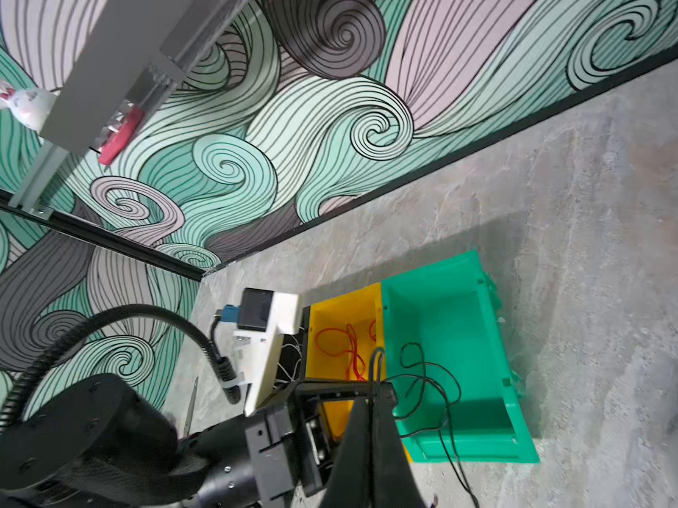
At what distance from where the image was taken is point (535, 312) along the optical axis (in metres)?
0.299

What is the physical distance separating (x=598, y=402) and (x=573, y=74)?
0.398m

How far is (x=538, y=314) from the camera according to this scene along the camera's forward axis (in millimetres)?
295

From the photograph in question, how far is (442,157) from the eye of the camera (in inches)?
19.65

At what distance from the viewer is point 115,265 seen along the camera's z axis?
81.1 cm

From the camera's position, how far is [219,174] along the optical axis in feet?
1.972

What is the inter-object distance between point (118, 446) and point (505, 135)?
53.5 cm

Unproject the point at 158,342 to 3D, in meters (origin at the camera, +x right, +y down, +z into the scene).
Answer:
(-0.483, 0.225, 0.840)

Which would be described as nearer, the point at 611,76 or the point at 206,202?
the point at 611,76

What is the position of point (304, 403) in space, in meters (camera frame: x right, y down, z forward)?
(-0.024, 0.104, 0.217)

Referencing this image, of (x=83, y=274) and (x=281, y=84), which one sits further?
(x=83, y=274)

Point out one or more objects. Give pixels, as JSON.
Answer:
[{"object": "thin white cable", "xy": [295, 347]}]

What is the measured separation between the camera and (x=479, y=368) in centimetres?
31.3

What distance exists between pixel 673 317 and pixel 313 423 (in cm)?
32.4

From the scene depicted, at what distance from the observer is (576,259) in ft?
0.953

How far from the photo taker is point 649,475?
204 mm

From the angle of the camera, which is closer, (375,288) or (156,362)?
(375,288)

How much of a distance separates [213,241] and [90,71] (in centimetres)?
57.3
